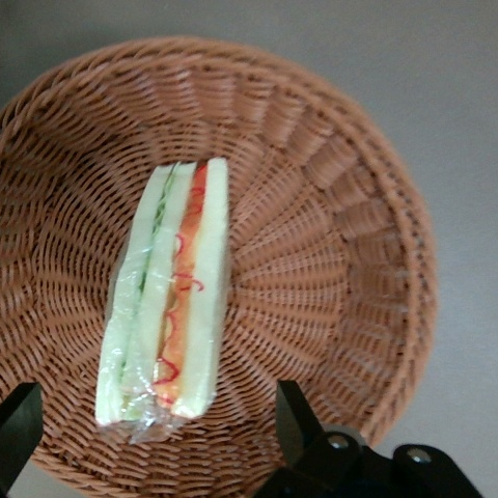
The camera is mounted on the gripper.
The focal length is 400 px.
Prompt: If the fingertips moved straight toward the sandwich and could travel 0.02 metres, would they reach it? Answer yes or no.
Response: No

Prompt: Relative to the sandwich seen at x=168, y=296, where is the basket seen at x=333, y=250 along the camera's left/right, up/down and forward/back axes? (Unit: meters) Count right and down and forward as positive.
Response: 0.099, -0.022, 0.071

